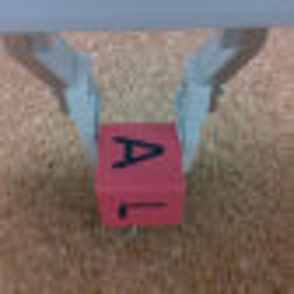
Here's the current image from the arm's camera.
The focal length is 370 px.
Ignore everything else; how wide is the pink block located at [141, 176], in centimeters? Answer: Approx. 3.7 cm
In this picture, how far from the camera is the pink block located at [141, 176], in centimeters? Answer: Approx. 15.4 cm
